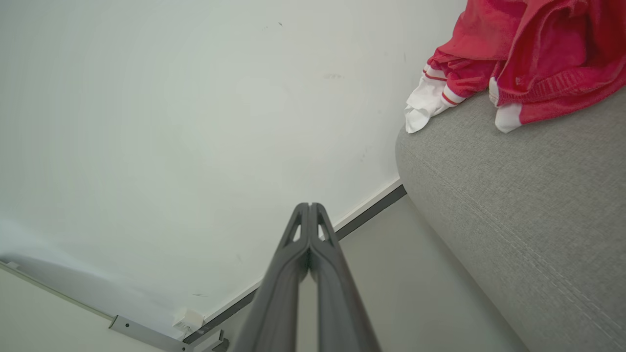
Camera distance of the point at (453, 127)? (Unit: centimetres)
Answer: That's 30.1 cm.
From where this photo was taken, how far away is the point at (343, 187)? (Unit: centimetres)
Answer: Estimated at 75.1 cm.
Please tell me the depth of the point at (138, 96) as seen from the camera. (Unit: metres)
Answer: It's 0.569 m away.
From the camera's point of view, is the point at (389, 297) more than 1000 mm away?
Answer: no
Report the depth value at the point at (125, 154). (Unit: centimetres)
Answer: 63.8 cm or so.
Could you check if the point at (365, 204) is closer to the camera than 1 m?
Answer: yes
